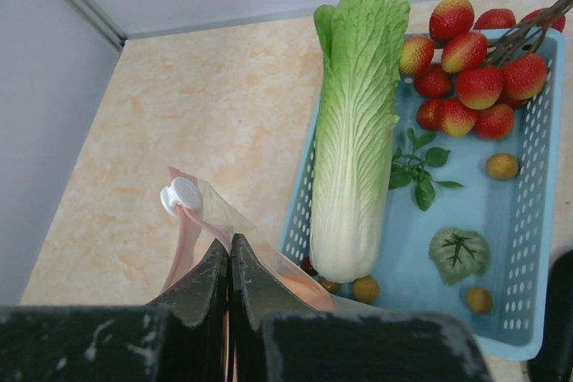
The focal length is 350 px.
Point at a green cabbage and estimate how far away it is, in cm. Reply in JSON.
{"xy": [360, 27], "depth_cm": 32.7}
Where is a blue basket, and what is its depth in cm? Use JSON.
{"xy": [501, 208], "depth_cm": 34.6}
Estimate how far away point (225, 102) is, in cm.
55.2
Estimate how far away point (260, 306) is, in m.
0.074
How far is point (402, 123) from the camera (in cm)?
40.9
